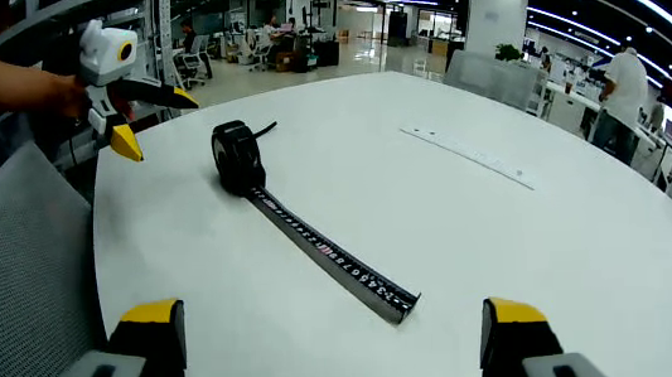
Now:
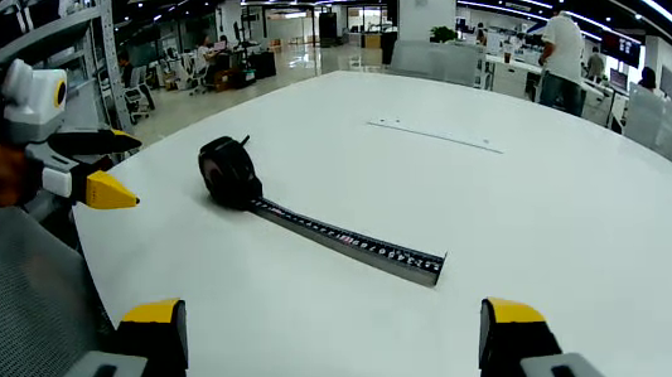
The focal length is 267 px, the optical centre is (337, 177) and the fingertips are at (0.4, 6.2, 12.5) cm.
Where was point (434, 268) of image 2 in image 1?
[403, 305]
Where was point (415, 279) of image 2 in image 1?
[380, 311]
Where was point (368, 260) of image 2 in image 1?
[340, 278]
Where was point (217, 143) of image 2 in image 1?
[229, 125]
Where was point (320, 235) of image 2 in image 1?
[303, 239]
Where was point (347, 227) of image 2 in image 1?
[334, 237]
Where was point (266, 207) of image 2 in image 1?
[263, 198]
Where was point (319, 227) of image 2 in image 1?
[304, 230]
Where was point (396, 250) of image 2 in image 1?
[370, 275]
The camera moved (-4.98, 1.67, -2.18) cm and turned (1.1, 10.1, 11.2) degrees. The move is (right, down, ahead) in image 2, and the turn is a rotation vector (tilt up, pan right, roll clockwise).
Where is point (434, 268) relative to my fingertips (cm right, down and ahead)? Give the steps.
In image 1: (403, 305)
Lens distortion: large, but it has little effect on this depth
Corrected for the turn = (403, 305) rotated by (-1.1, -10.1, -11.2) degrees = (379, 296)
Parallax in x = 379 - 434 = -55 px
Pixels from centre = 379 - 337 = 42 px
Depth = (focal length × move right - pixels from centre × move ahead) / parallax = (267 × (-4.98) - 42 × (-2.18)) / (-55) = (-1329.66 - (-91.56)) / (-55) = -1238.1 / (-55) = 22.5 cm
Right of the camera ≈ 9.0 cm
Down from the camera ≈ 8.4 cm
Offset = (right, down, depth) - fingertips = (9.0, 8.4, 22.5) - (0.4, 6.2, 12.5) = (8.6, 2.2, 10.0) cm
Would the fingertips close on that exact spot? no
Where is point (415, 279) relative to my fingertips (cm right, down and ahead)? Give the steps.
In image 1: (380, 311)
Lens distortion: large, but it has little effect on this depth
Corrected for the turn = (380, 311) rotated by (-1.1, -10.1, -11.2) degrees = (358, 308)
Parallax in x = 358 - 415 = -57 px
Pixels from centre = 358 - 337 = 21 px
Depth = (focal length × move right - pixels from centre × move ahead) / parallax = (267 × (-4.98) - 21 × (-2.18)) / (-57) = (-1329.66 - (-45.78)) / (-57) = -1283.88 / (-57) = 22.5 cm
Right of the camera ≈ 7.2 cm
Down from the camera ≈ 9.4 cm
Offset = (right, down, depth) - fingertips = (7.2, 9.4, 22.5) - (0.4, 6.2, 12.5) = (6.8, 3.2, 10.0) cm
Would the fingertips close on that exact spot? no
